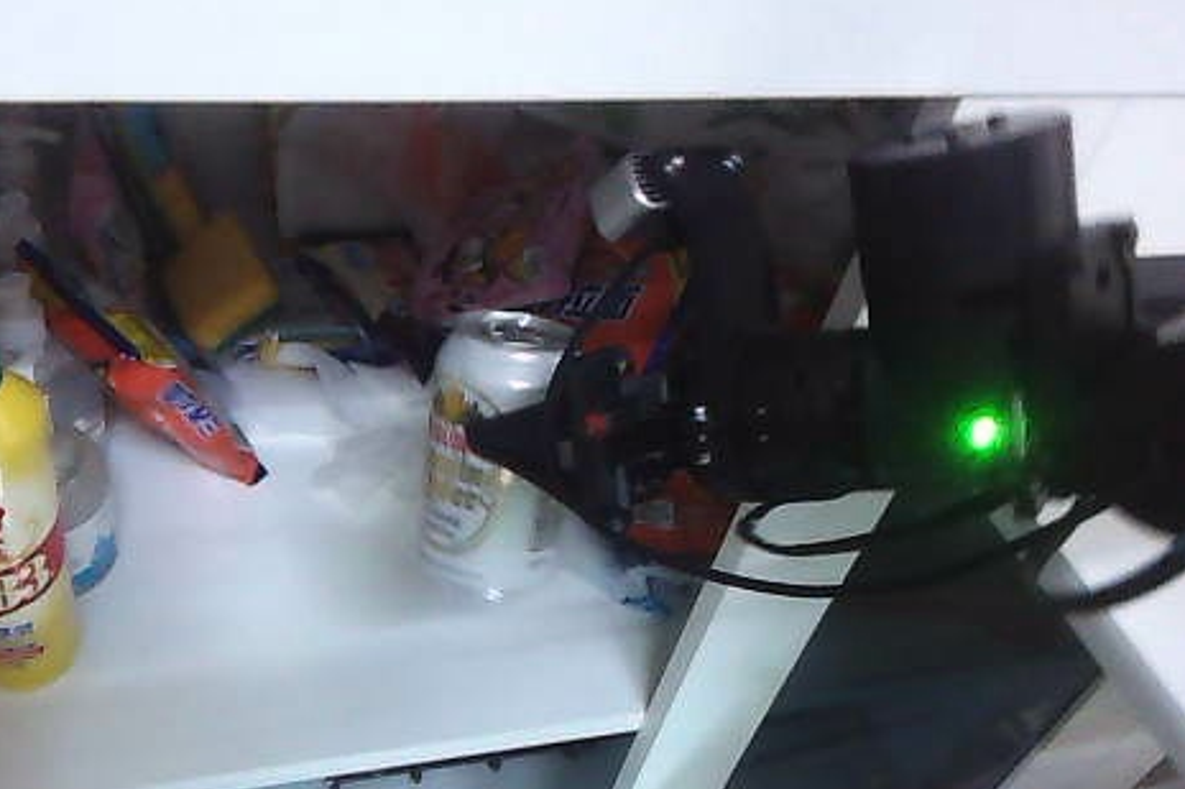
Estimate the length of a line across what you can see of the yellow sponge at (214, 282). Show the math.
Actual span ~ 7.6 cm
Edge pixels: (174, 313), (254, 254)
Apparent span = sqrt((254 - 174)**2 + (313 - 254)**2) = 99 px
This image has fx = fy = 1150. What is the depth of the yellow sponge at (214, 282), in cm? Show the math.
Depth = focal length * actual span / apparent span = 1150 * 7.6 / 99 = 88.3 cm
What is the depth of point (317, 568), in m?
0.765
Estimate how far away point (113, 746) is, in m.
0.658
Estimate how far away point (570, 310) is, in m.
0.850
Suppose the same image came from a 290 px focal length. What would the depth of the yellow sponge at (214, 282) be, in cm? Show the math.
Depth = focal length * actual span / apparent span = 290 * 7.6 / 99 = 22.3 cm
